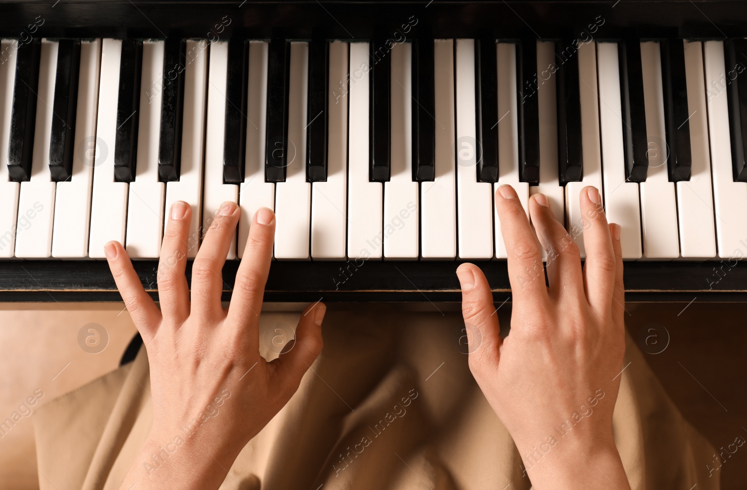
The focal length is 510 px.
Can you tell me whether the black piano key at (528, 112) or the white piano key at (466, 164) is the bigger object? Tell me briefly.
It'd be the white piano key.

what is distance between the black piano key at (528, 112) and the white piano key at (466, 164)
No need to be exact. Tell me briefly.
2 inches or so.

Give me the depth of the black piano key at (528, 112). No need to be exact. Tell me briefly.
Depth: 13 inches.

